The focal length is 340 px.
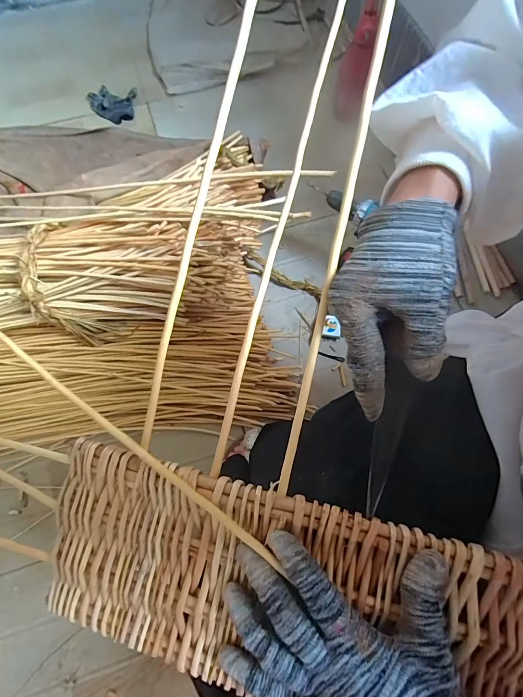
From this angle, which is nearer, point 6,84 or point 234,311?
point 234,311

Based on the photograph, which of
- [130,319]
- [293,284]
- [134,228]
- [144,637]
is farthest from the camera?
[293,284]

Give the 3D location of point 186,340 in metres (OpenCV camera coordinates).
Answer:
(-0.169, -0.019, 0.767)

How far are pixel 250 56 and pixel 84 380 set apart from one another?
119.8 cm

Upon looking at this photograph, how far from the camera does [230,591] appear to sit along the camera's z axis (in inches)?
9.32

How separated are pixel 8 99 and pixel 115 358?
1143mm

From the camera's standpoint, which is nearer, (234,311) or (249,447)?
(249,447)

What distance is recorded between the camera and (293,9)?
131.3cm

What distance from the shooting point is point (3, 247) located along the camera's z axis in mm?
706

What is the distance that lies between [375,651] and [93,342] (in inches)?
29.02

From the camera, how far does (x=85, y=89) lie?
46.69 inches

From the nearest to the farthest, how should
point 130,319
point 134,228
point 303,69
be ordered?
point 134,228 < point 130,319 < point 303,69

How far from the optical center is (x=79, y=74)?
1194 mm

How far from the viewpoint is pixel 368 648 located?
0.646 ft

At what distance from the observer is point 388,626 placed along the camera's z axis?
22.3 centimetres

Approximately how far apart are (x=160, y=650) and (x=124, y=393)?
566mm

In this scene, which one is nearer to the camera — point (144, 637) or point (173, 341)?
point (144, 637)

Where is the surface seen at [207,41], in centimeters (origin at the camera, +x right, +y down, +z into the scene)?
(-18.9, -108.2, 120.4)

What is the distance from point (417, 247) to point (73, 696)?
91.9 centimetres

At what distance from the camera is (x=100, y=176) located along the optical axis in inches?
33.31

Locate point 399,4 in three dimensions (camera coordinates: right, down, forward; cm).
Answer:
(40.0, -99.8, 99.1)

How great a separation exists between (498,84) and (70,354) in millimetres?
807

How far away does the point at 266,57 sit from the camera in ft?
3.857
